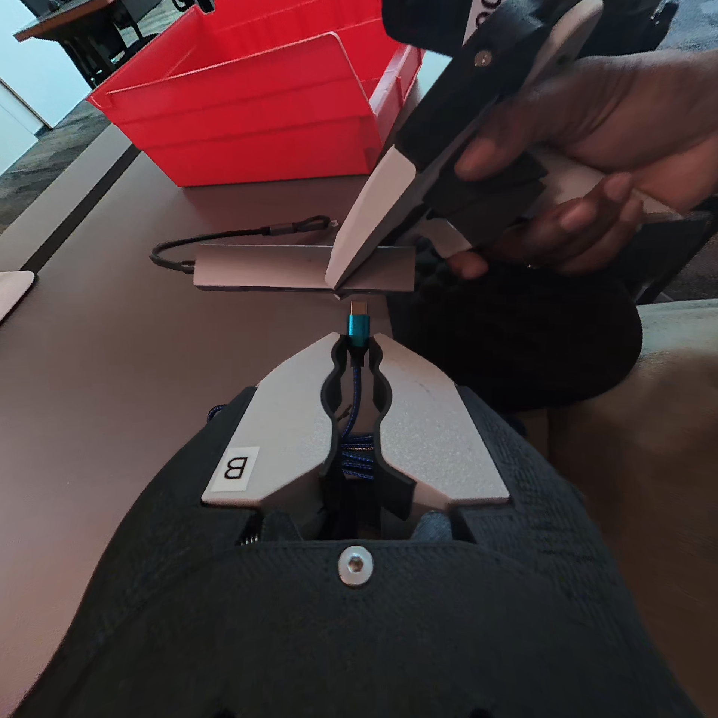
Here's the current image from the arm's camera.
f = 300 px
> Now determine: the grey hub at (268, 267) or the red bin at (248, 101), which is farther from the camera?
The red bin.
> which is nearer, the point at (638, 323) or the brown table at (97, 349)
The point at (638, 323).
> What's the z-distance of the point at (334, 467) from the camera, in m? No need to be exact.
About 0.08 m.
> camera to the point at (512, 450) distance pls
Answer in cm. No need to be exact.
About 8 cm.
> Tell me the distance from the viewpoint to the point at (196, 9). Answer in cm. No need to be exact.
About 37 cm.
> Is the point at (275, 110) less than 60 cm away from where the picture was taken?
Yes.
